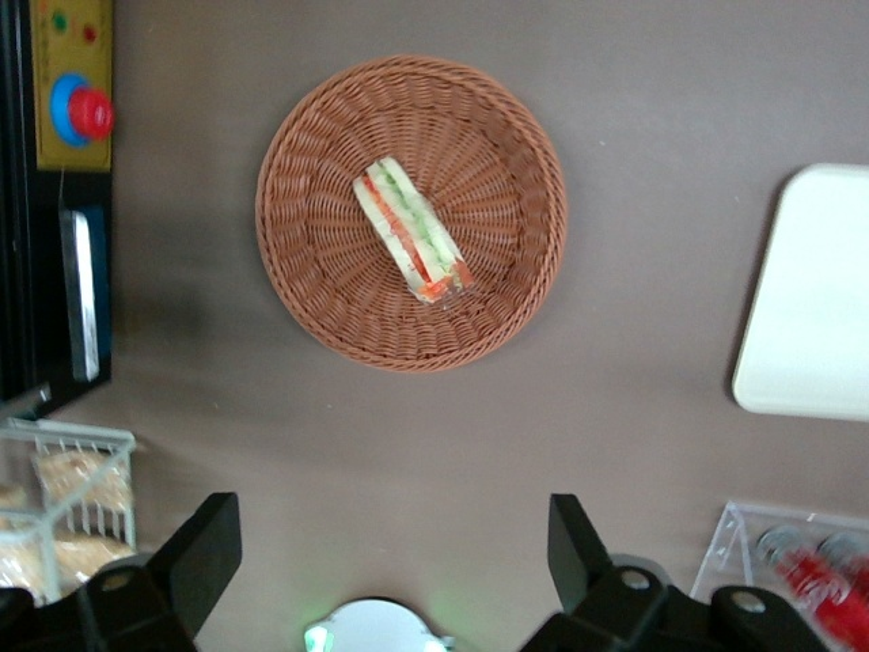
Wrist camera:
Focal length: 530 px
**Width of the basket at (471, 148) please.**
approximately 28.9 cm

